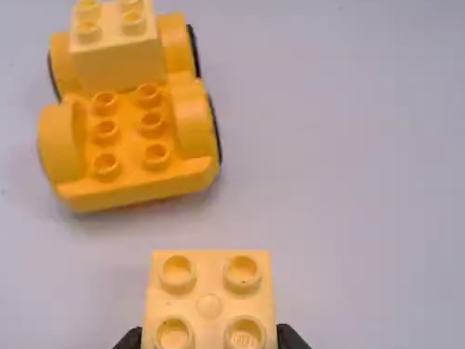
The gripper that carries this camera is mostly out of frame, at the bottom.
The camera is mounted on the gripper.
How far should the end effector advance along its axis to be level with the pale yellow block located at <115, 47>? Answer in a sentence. Along the tool axis, the pale yellow block located at <115, 47> sits beyond the tool tip by 7.0 cm.
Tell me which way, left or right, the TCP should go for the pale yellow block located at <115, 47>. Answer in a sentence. The side of the gripper that the pale yellow block located at <115, 47> is on is the left.
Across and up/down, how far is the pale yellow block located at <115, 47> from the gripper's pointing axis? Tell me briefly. You'd move 3.3 cm to the left and 6.9 cm up.
